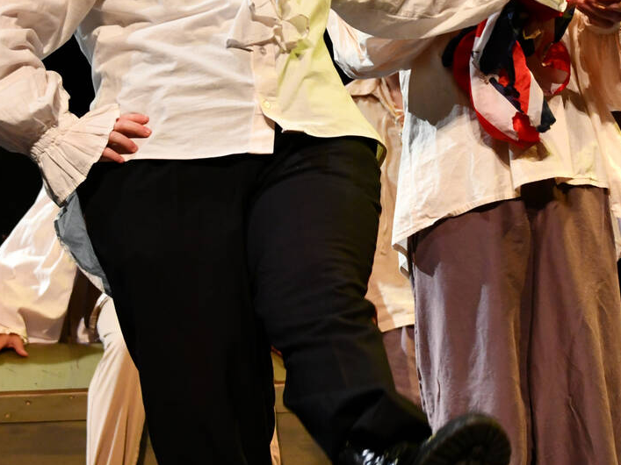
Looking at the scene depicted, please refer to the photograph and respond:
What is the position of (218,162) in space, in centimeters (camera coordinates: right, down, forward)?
(-13, -10, 502)

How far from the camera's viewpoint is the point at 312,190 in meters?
5.00

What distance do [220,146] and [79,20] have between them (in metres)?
0.37

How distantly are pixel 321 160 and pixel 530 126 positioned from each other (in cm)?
57

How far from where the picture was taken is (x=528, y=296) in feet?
18.6

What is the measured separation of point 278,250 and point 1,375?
9.88 feet

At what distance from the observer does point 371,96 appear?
27.1ft

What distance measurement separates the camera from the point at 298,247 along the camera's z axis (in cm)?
490

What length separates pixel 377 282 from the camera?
321 inches

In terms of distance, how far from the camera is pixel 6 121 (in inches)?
199

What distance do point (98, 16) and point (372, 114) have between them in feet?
9.80

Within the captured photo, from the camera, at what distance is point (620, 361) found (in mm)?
5675

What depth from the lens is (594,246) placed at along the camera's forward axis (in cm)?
568

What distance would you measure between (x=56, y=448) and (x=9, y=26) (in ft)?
8.97

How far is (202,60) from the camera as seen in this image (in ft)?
16.7

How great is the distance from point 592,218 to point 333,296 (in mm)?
976

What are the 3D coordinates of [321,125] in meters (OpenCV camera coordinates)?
(0.02, -0.15, 5.09)

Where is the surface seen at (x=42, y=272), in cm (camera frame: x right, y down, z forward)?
(-59, 9, 799)
